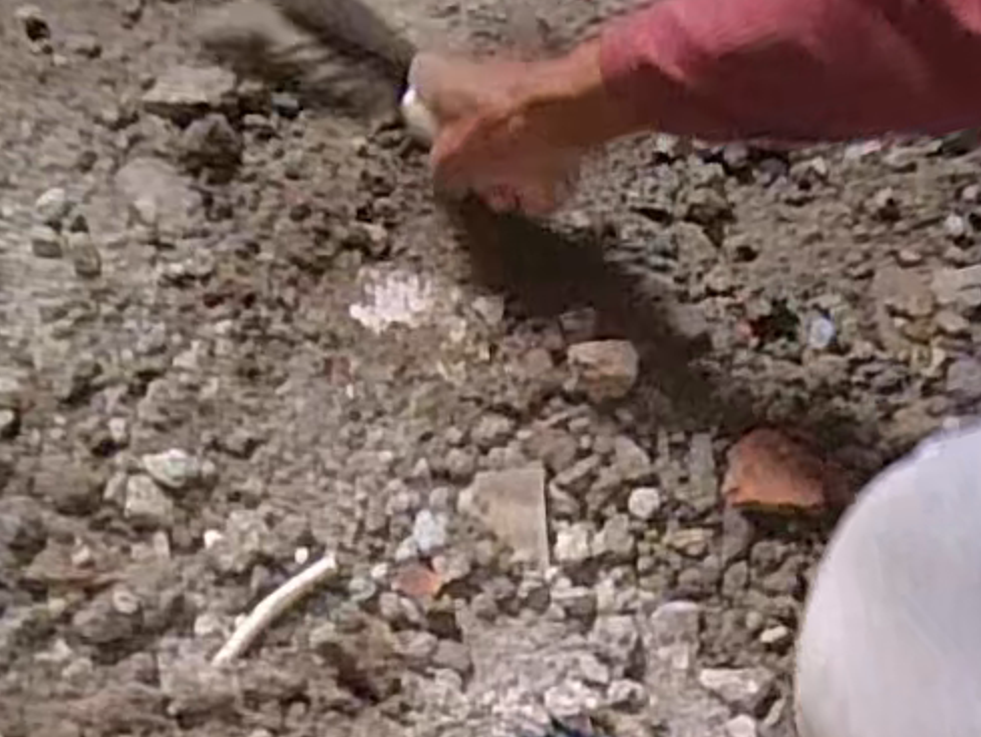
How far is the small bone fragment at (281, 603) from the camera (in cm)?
56.8
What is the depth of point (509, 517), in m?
0.60
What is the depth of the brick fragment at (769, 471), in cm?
62.7
